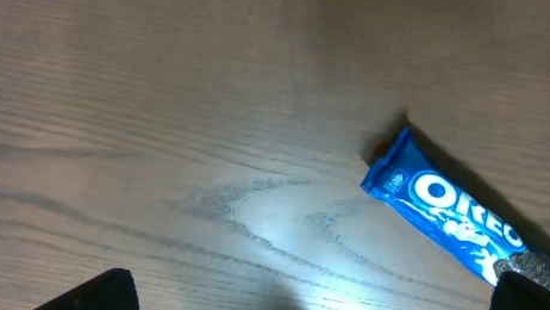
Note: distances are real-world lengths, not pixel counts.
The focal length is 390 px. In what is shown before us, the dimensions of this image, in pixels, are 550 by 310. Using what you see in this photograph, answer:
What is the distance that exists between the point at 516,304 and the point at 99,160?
0.323 m

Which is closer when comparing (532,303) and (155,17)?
(532,303)

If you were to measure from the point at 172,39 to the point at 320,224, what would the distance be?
0.618 ft

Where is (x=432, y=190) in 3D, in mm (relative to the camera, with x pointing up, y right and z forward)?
(-24, 109, 258)

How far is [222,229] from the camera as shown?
1.067 ft

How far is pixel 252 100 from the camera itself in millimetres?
308

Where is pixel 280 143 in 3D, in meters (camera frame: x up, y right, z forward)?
(0.009, 0.005, 0.309)

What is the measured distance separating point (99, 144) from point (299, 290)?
20.4cm

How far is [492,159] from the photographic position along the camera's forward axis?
11.26 inches

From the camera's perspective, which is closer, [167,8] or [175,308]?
[167,8]

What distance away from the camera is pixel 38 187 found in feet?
1.131

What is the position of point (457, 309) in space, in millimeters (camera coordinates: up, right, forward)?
(-127, 150, 304)

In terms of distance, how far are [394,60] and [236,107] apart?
128 mm

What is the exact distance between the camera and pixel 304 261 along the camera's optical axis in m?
0.319

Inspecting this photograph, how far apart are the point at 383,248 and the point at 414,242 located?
0.025 metres

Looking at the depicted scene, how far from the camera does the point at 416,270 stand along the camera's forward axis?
12.03 inches

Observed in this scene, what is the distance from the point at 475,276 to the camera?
0.299m

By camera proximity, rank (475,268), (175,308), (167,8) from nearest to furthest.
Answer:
(475,268), (167,8), (175,308)

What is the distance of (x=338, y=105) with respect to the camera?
0.299 meters

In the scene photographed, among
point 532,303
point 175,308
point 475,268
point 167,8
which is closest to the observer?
point 532,303

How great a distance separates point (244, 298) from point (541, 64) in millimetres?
300

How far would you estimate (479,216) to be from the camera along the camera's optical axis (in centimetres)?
25.3

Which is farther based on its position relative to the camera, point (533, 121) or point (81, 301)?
point (533, 121)
